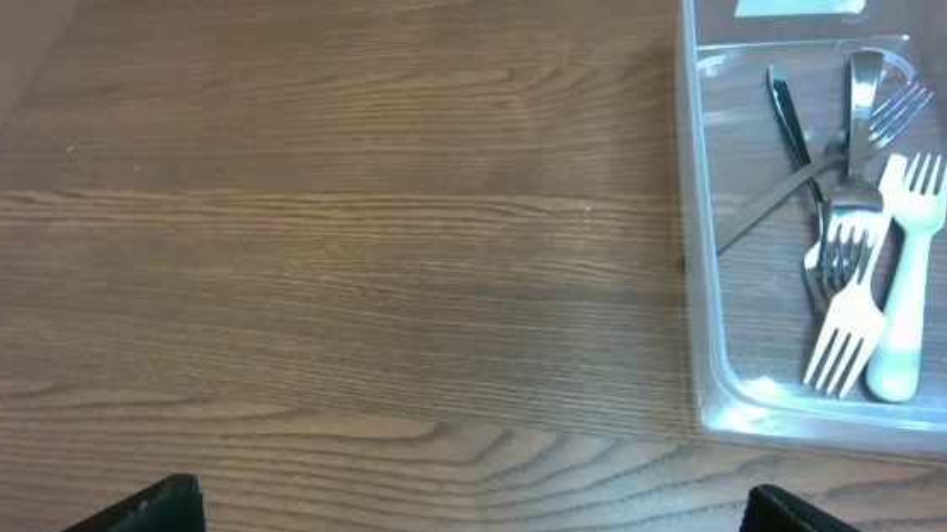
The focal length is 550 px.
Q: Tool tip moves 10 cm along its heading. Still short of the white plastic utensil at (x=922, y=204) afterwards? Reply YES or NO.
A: YES
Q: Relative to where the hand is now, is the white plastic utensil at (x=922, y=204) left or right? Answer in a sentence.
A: To reach the white plastic utensil at (x=922, y=204), the hand has to go right.
